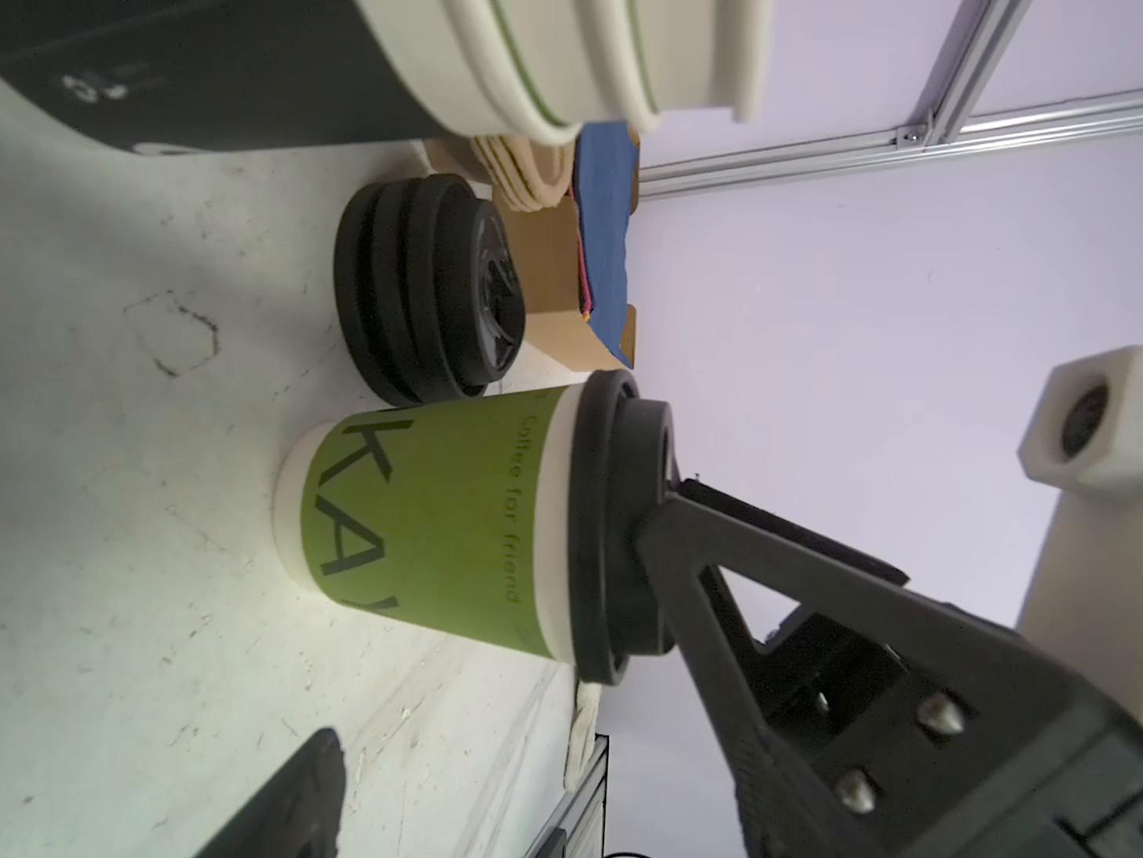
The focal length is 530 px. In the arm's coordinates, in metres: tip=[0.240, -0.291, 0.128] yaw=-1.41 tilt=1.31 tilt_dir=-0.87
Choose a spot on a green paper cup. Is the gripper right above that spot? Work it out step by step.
Green paper cup: at (429, 519)
Where the gripper would land: (116, 691)
Error right in the picture ≈ 0.035 m
Error up in the picture ≈ 0.038 m
Picture right, in the arm's axes = (cos(yaw), sin(yaw)) = (cos(-1.41), sin(-1.41)) = (0.160, -0.987)
Picture up, in the arm's axes = (-sin(yaw), cos(yaw)) = (0.987, 0.160)
Move = error right × picture right + error up × picture up = 0.035 × (0.160, -0.987) + 0.038 × (0.987, 0.160) = (0.043, -0.028) m
Target = tip + move = (0.240, -0.291) + (0.043, -0.028) = (0.283, -0.319) m
Length of the move = √(0.043² + (-0.028)²) = 0.051 m
Lined up (within 0.02 m)? 0.051 ≥ 0.02, so no
